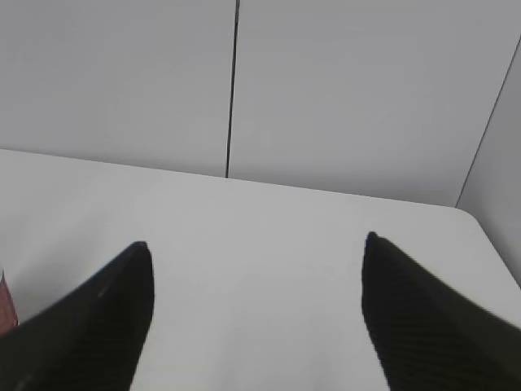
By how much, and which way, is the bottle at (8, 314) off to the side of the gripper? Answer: Left by 19 cm.
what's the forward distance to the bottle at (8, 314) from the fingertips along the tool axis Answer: Approx. 15 cm.
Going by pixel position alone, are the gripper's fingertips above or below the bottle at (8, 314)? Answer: Above.
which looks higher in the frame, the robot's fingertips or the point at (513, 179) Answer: The point at (513, 179).
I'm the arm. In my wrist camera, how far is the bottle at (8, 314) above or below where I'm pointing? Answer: Down by 15 cm.
